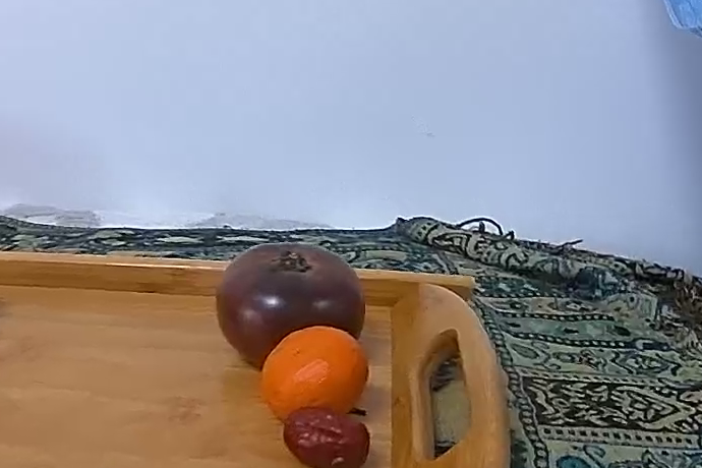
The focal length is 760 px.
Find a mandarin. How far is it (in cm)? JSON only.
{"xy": [315, 369], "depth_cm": 27.3}
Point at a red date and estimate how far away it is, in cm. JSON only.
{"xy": [332, 444], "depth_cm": 25.0}
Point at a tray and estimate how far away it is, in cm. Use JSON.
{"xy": [95, 374], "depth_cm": 32.5}
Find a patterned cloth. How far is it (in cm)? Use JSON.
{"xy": [660, 425], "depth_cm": 29.5}
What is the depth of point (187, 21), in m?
0.60
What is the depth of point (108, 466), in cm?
26.4
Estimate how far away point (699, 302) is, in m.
0.44
